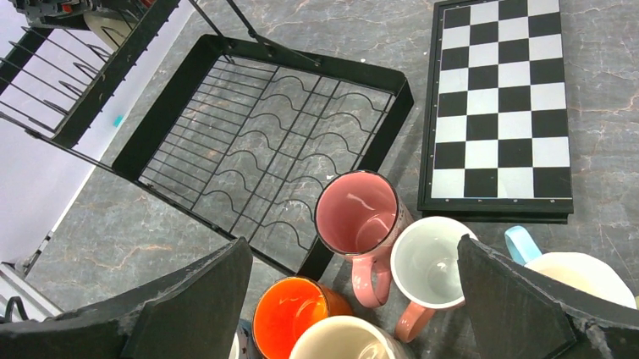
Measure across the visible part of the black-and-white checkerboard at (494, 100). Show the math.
Actual size ≈ 14.6 cm
Edges: (434, 100), (564, 100)
Apparent size = 564 − 434 = 130 px
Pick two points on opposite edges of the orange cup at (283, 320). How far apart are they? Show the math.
Actual size ≈ 9.3 cm
Edges: (255, 343), (327, 288)
Apparent size = √((327 − 255)² + (343 − 288)²) = 91 px
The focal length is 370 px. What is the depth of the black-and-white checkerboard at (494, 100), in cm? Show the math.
Distance from the camera = focal length × actual size / apparent size = 370 × 14.6 / 130 = 41.6 cm
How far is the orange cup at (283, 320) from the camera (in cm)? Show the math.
Distance from the camera = focal length × actual size / apparent size = 370 × 9.3 / 91 = 37.8 cm
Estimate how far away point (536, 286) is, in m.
0.09
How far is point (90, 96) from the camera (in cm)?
33.9
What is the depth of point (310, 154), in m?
0.52
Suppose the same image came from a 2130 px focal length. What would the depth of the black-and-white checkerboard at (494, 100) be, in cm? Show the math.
Distance from the camera = focal length × actual size / apparent size = 2130 × 14.6 / 130 = 239.2 cm
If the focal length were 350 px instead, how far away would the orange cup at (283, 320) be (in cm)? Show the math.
Distance from the camera = focal length × actual size / apparent size = 350 × 9.3 / 91 = 35.8 cm
